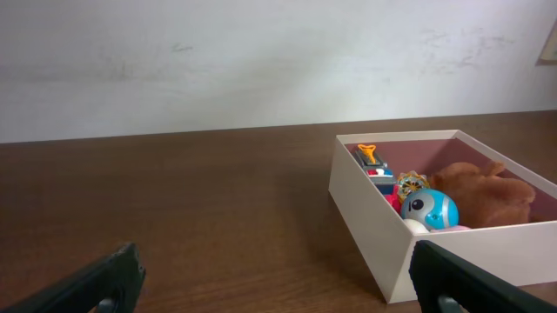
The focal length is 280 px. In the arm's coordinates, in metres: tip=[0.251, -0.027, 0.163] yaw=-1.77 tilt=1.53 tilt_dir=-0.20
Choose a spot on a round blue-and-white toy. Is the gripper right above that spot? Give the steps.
Round blue-and-white toy: at (428, 207)
Where the gripper would land: below the picture
Gap right in the picture ≈ 0.160 m
Gap up in the picture ≈ 0.169 m
Picture right, in the arm's axes = (cos(yaw), sin(yaw)) = (cos(-1.77), sin(-1.77)) = (-0.198, -0.980)
Picture up, in the arm's axes = (-sin(yaw), cos(yaw)) = (0.980, -0.198)
Move = gap right × picture right + gap up × picture up = 0.160 × (-0.198, -0.980) + 0.169 × (0.980, -0.198) = (0.134, -0.190) m
New position = tip + move = (0.251, -0.027) + (0.134, -0.190) = (0.385, -0.217) m
Length of the move = √(0.134² + (-0.190)²) = 0.232 m
Lined up (within 0.02 m)? 0.232 ≥ 0.02, so no
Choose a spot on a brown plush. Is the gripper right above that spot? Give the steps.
Brown plush: at (492, 198)
Where the gripper would land: below the picture
Gap right in the picture ≈ 0.229 m
Gap up in the picture ≈ 0.174 m
Picture right, in the arm's axes = (cos(yaw), sin(yaw)) = (cos(-1.77), sin(-1.77)) = (-0.198, -0.980)
Picture up, in the arm's axes = (-sin(yaw), cos(yaw)) = (0.980, -0.198)
Move = gap right × picture right + gap up × picture up = 0.229 × (-0.198, -0.980) + 0.174 × (0.980, -0.198) = (0.125, -0.259) m
New position = tip + move = (0.251, -0.027) + (0.125, -0.259) = (0.376, -0.286) m
Length of the move = √(0.125² + (-0.259)²) = 0.288 m
Lined up (within 0.02 m)? 0.288 ≥ 0.02, so no
